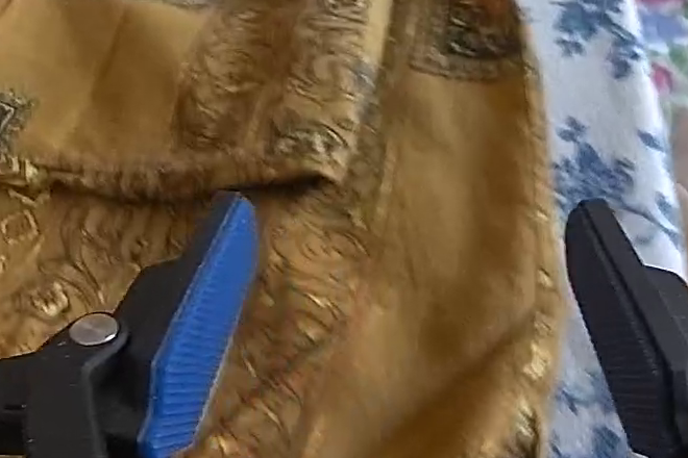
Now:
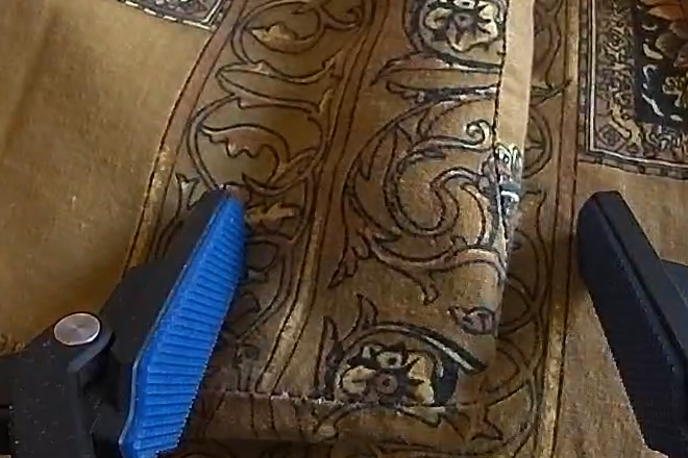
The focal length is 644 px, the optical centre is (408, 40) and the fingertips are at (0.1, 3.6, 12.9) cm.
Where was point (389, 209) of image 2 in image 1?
[306, 73]
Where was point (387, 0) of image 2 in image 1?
out of view
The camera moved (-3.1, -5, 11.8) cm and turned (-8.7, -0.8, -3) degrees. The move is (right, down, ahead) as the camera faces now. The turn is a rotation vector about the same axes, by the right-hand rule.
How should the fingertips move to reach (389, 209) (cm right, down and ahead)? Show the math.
Match in image 1: (306, 73)
Lens distortion: small
With the camera's turn undone = (306, 73) rotated by (8.7, 0.8, 3) degrees = (316, -30)
Parallax in y = -30 − 209 = -239 px
Pixels from centre = -30 − 40 = -70 px
Depth = (focal length × move down − pixels from centre × move ahead) ÷ parallax = (644 × (-5) − (-70) × 11.8) ÷ (-239) = (-3220 − (-826)) ÷ (-239) = -2394 ÷ (-239) = 10.0 cm
Right of the camera = (x − centre x) × depth ÷ focal length = (389 − 408) × 10.0 ÷ 644 = -0.3 cm
Down from the camera = (y − centre y) × depth ÷ focal length = (209 − 40) × 10.0 ÷ 644 = 2.6 cm
From the fingertips = (right, down, depth) − fingertips = (-0.3, 2.6, 10.0) − (0.1, 3.6, 12.9) = (-0.4, -1.0, -2.9) cm
Would closing now pinch that exact spot? maybe
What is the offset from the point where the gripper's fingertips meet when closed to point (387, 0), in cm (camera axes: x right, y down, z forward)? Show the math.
Match in image 1: out of view, so can't triangulate
Depth by eye ≈ 13.5 cm
Right of the camera = (x − centre x) × depth ÷ focal length = (387 − 408) × 13.5 ÷ 644 = -0.4 cm
Down from the camera = (y − centre y) × depth ÷ focal length = (0 − 40) × 13.5 ÷ 644 = -0.8 cm
From the fingertips = (right, down, depth) − fingertips = (-0.4, -0.8, 13.5) − (0.1, 3.6, 12.9) = (-0.5, -4.4, 0.6) cm
Would closing now pinch that exact spot? no
